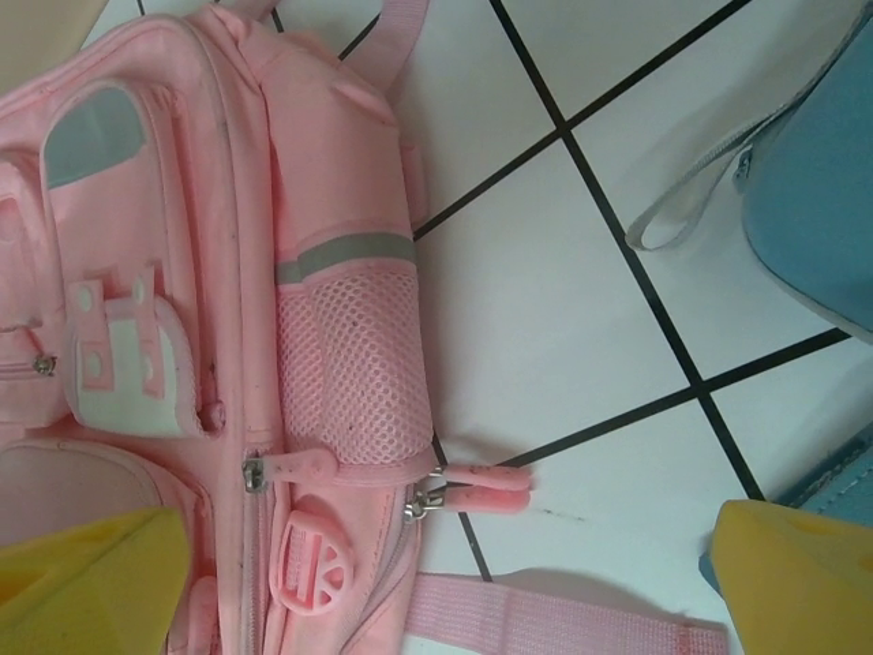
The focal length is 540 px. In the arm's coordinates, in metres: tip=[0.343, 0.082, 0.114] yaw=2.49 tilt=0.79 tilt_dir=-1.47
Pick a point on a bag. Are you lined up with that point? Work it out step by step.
Bag: at (805, 167)
Going straight down, the gripper lands at: (624, 455)
Error right in the picture ≈ 0.055 m
Error up in the picture ≈ 0.072 m
Picture right, in the arm's axes = (cos(yaw), sin(yaw)) = (cos(2.49), sin(2.49)) = (-0.795, 0.606)
Picture up, in the arm's axes = (-sin(yaw), cos(yaw)) = (-0.606, -0.795)
Move = error right * picture right + error up * picture up = 0.055 * (-0.795, 0.606) + 0.072 * (-0.606, -0.795) = (-0.087, -0.024) m
Goal = tip + move = (0.343, 0.082) + (-0.087, -0.024) = (0.256, 0.058) m
Distance to move = sqrt((-0.087)^2 + (-0.024)^2) = 0.090 m
Lined up (within 0.02 m)? 0.090 >= 0.02, so no
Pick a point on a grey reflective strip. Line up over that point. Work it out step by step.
Grey reflective strip: at (356, 246)
Going straight down, the gripper lands at: (624, 455)
Error right in the picture ≈ -0.071 m
Error up in the picture ≈ 0.072 m
Picture right, in the arm's axes = (cos(yaw), sin(yaw)) = (cos(2.49), sin(2.49)) = (-0.795, 0.606)
Picture up, in the arm's axes = (-sin(yaw), cos(yaw)) = (-0.606, -0.795)
Move = error right * picture right + error up * picture up = -0.071 * (-0.795, 0.606) + 0.072 * (-0.606, -0.795) = (0.013, -0.100) m
Goal = tip + move = (0.343, 0.082) + (0.013, -0.100) = (0.356, -0.018) m
Distance to move = sqrt(0.013^2 + (-0.100)^2) = 0.101 m
Lined up before the move (within 0.02 m)? 0.101 >= 0.02, so no
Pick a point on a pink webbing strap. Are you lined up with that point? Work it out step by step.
Pink webbing strap: at (377, 60)
Going straight down, the gripper lands at: (624, 455)
Error right in the picture ≈ -0.095 m
Error up in the picture ≈ 0.168 m
Picture right, in the arm's axes = (cos(yaw), sin(yaw)) = (cos(2.49), sin(2.49)) = (-0.795, 0.606)
Picture up, in the arm's axes = (-sin(yaw), cos(yaw)) = (-0.606, -0.795)
Move = error right * picture right + error up * picture up = -0.095 * (-0.795, 0.606) + 0.168 * (-0.606, -0.795) = (-0.026, -0.191) m
Goal = tip + move = (0.343, 0.082) + (-0.026, -0.191) = (0.317, -0.109) m
Distance to move = sqrt((-0.026)^2 + (-0.191)^2) = 0.193 m
Lined up (within 0.02 m)? 0.193 >= 0.02, so no
